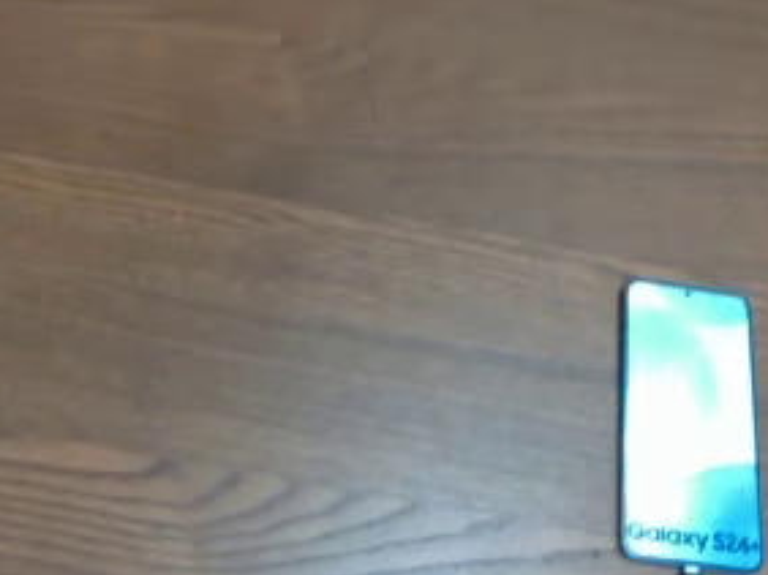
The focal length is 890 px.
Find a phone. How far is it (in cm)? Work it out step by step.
Pixel: (690, 445)
Opposite edges: (693, 287), (693, 565)
Span in pixels = 565 - 287 = 278 px
True span: about 15.6 cm
Depth = focal length * true span / span in pixels = 890 * 15.6 / 278 = 49.9 cm
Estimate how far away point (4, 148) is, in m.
0.524
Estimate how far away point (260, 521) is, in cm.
45.0
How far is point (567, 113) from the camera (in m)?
0.571
